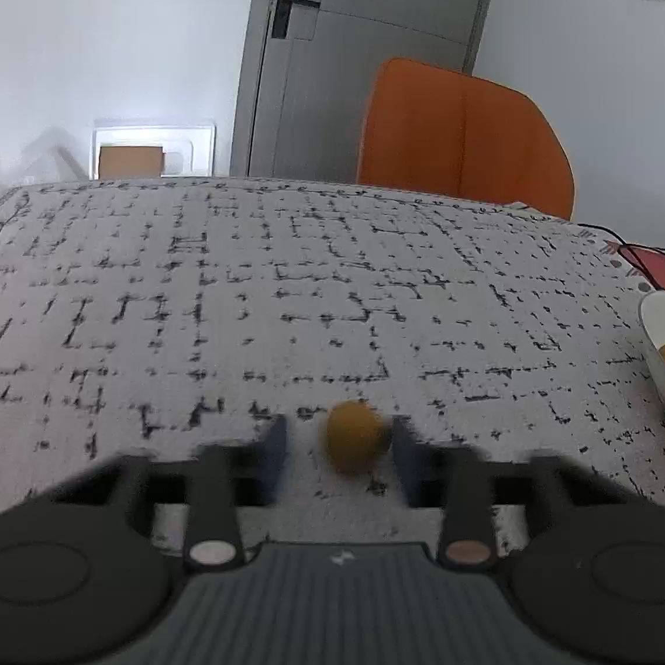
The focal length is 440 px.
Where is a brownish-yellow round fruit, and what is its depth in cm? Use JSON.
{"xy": [355, 437], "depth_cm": 15.3}
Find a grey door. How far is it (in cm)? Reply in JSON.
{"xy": [369, 49], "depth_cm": 137.1}
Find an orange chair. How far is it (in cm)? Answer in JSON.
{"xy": [465, 136], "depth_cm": 72.6}
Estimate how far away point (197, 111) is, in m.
1.368
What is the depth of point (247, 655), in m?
0.039
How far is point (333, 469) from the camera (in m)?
0.161
